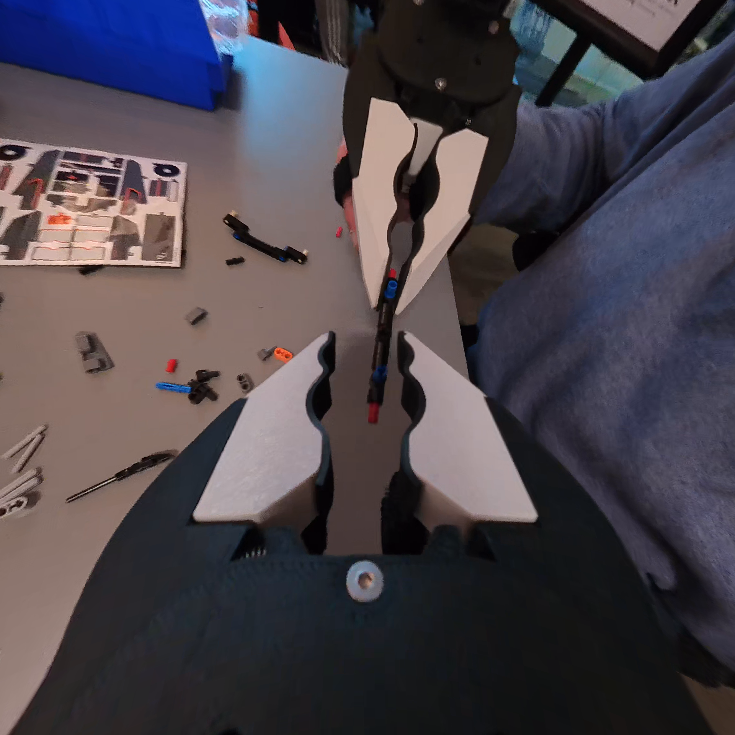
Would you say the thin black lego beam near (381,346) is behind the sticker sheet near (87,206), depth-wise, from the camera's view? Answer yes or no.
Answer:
No
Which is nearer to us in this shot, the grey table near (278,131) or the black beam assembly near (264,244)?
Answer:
The black beam assembly
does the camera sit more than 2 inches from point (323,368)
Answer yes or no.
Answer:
Yes
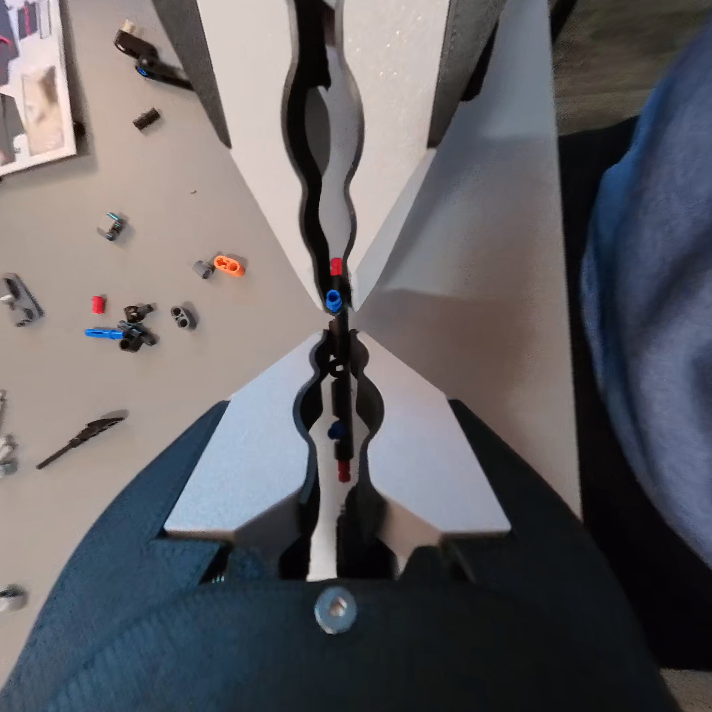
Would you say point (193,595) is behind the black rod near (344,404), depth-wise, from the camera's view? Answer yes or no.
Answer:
No
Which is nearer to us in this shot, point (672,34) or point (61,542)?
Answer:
Point (61,542)
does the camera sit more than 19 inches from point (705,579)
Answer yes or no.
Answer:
No
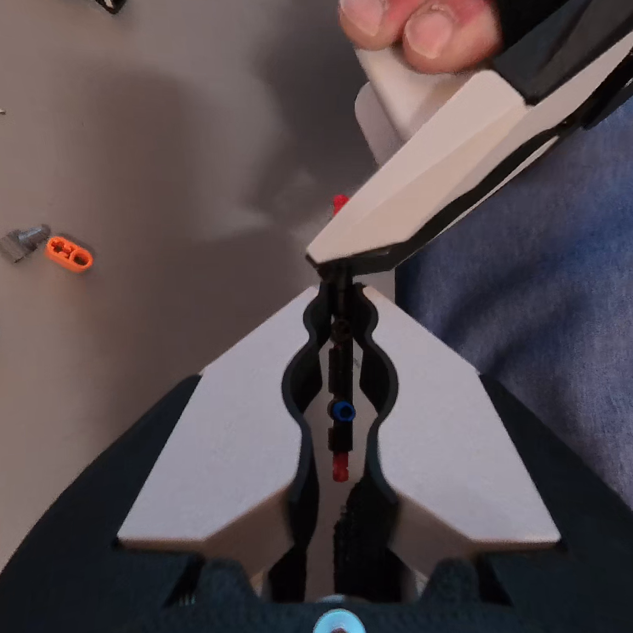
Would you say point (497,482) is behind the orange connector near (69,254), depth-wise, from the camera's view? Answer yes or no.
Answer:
No
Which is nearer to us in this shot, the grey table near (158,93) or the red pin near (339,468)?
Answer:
The red pin
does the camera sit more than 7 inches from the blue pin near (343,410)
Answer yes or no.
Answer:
No
